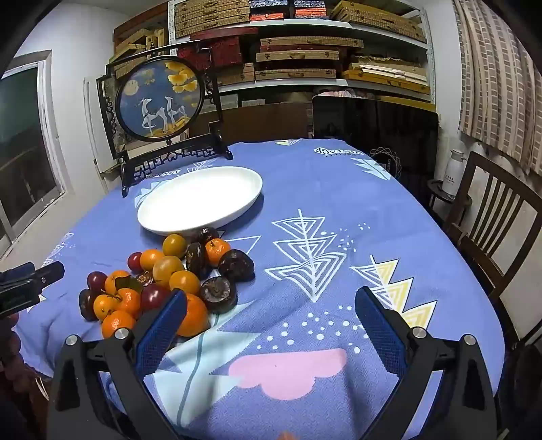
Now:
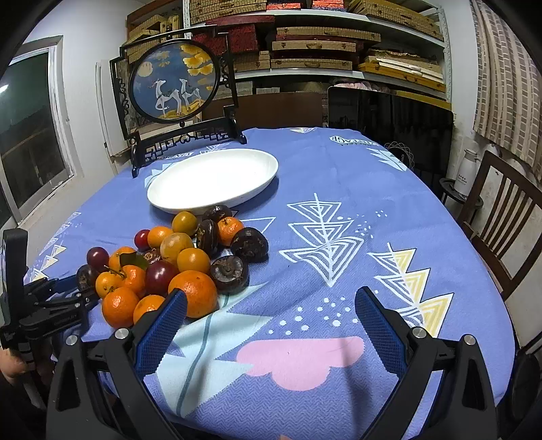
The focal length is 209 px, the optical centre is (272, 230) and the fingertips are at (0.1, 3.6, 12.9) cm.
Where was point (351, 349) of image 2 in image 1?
[335, 360]
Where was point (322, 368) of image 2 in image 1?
[308, 379]
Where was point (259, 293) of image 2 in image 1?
[246, 311]
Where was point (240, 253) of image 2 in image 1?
[228, 274]
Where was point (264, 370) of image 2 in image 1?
[253, 382]
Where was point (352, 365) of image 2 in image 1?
[336, 375]
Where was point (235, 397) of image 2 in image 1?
[229, 407]
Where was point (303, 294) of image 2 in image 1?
[288, 310]
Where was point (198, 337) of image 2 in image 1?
[192, 355]
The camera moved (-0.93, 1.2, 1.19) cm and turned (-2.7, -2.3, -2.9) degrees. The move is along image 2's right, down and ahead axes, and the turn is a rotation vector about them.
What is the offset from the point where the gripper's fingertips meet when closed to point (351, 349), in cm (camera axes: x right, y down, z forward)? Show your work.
Same point in image 1: (335, 360)
Lens distortion: too large to triangulate
Estimated depth ≈ 13.8 cm
Right of the camera ≈ 6.3 cm
Down from the camera ≈ 9.4 cm
Offset = (right, down, depth) - fingertips = (6.3, 9.4, 13.8) - (0.1, 3.6, 12.9) = (6.2, 5.8, 0.9) cm
If I closed now, would that point be between the fingertips? no
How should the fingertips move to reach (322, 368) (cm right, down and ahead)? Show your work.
Same point in image 1: (308, 379)
Lens distortion: too large to triangulate
Estimated depth ≈ 12.8 cm
Right of the camera ≈ 3.8 cm
Down from the camera ≈ 10.3 cm
Offset = (right, down, depth) - fingertips = (3.8, 10.3, 12.8) - (0.1, 3.6, 12.9) = (3.7, 6.7, -0.1) cm
If I closed now, would that point be between the fingertips? no
